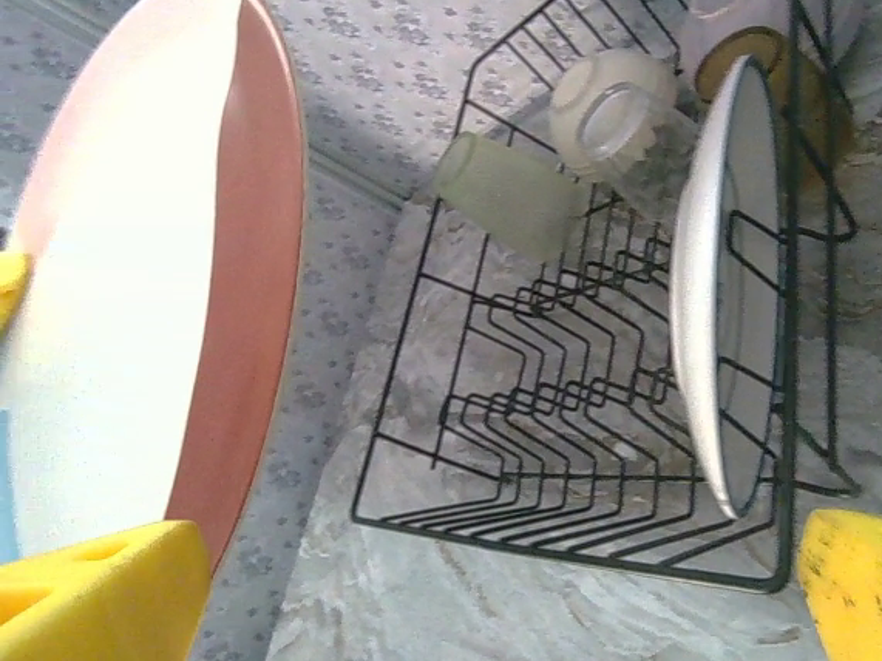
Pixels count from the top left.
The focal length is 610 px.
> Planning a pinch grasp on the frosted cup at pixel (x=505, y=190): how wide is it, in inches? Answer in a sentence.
The true width of the frosted cup at pixel (x=505, y=190) is 2.9 inches.
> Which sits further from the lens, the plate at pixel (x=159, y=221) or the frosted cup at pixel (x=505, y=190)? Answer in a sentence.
Between the frosted cup at pixel (x=505, y=190) and the plate at pixel (x=159, y=221), the greater distance from the camera belongs to the frosted cup.
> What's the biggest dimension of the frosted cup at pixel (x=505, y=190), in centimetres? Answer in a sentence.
Tip to tip, the frosted cup at pixel (x=505, y=190) measures about 12.5 centimetres.
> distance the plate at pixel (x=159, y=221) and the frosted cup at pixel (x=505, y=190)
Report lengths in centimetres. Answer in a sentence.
The plate at pixel (x=159, y=221) and the frosted cup at pixel (x=505, y=190) sit about 30.6 centimetres from each other.
